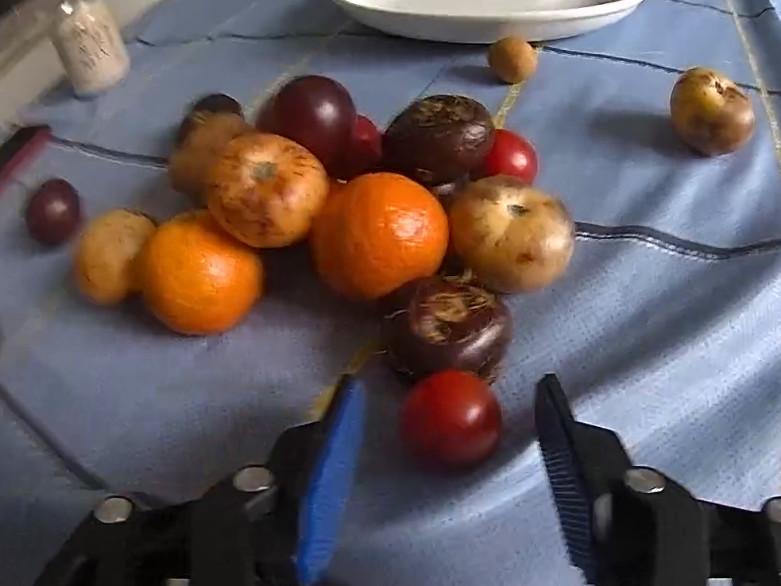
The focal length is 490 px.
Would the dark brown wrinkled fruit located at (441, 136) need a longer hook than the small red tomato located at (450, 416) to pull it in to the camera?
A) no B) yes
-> B)
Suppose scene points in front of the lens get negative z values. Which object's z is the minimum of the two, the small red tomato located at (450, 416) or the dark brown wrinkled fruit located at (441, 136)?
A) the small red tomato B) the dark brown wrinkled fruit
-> B)
